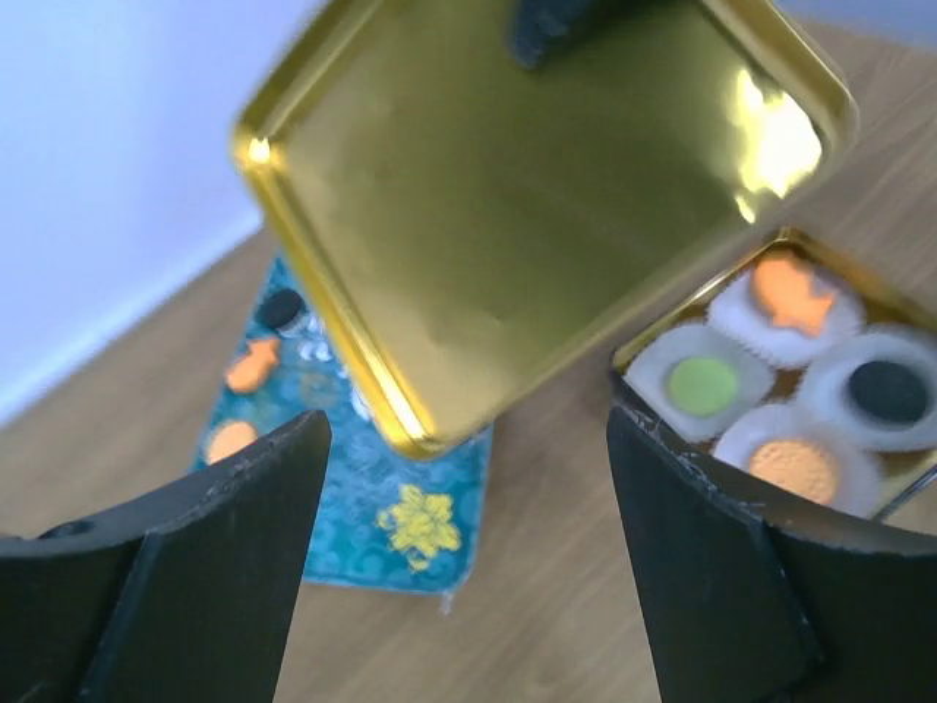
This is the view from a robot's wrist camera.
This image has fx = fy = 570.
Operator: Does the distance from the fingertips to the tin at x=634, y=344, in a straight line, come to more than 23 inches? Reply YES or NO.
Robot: NO
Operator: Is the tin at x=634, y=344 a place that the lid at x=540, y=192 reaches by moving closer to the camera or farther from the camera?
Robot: farther
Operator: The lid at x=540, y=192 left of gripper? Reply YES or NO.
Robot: NO
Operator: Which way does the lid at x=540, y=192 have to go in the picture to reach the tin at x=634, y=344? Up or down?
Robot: down
